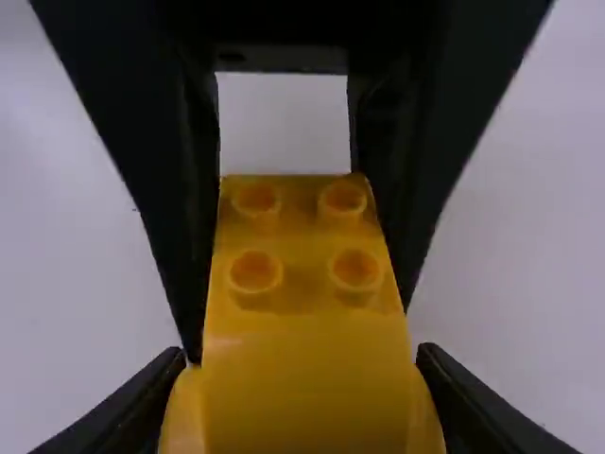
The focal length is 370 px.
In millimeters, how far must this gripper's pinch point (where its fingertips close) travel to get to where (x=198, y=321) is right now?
35

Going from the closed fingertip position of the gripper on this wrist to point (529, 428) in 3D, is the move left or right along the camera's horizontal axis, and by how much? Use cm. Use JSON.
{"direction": "right", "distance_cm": 3.4}

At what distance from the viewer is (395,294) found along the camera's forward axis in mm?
64

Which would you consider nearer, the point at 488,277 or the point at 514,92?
the point at 488,277

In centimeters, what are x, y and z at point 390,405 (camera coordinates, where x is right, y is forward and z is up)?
(1.4, 5.9, -2.8)

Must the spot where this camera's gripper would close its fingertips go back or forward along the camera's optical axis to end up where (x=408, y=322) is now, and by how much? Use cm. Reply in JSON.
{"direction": "forward", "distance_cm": 2.7}

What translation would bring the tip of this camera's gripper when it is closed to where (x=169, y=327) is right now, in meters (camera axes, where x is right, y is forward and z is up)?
(-0.044, 0.024, 0.004)

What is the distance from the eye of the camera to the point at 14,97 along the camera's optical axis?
0.682 feet

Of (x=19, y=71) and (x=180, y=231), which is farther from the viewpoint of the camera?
(x=19, y=71)

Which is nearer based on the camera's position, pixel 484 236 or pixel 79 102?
pixel 484 236

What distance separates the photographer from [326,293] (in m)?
0.063

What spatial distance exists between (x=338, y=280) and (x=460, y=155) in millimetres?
30

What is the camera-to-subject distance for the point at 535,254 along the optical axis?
5.53 inches

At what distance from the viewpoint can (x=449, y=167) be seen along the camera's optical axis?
64 millimetres

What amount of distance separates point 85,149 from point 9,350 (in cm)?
10.1

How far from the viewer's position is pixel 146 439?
6.9 centimetres

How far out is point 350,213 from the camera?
2.80 inches

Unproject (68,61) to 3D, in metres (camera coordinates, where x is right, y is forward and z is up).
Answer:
(-0.033, 0.051, 0.024)

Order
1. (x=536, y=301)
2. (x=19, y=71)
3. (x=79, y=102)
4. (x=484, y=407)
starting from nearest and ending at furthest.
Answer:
(x=484, y=407), (x=536, y=301), (x=79, y=102), (x=19, y=71)

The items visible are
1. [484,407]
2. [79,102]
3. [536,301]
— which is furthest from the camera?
[79,102]

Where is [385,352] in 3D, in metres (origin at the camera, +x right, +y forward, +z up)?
(0.013, 0.059, -0.019)

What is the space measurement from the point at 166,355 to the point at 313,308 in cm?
4.4

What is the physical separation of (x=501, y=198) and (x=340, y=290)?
0.425 ft

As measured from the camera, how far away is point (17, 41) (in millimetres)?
256

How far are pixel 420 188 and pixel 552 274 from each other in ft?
0.332

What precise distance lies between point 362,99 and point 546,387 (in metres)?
0.099

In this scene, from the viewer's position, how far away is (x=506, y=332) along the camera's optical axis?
0.119 meters
